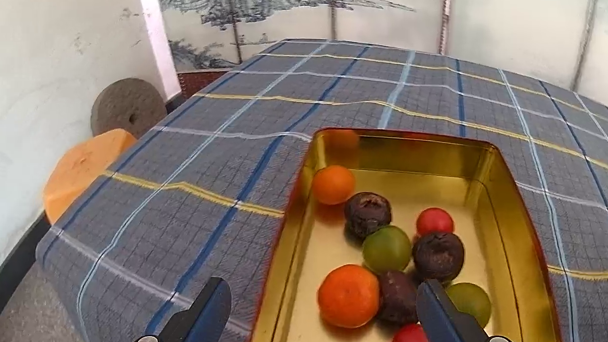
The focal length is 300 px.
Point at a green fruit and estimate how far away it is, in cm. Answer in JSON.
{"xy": [387, 248], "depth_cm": 19.6}
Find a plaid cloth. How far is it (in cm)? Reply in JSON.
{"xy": [188, 208], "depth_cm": 27.4}
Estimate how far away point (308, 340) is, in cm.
18.4
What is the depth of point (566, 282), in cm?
18.7
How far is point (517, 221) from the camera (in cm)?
20.1
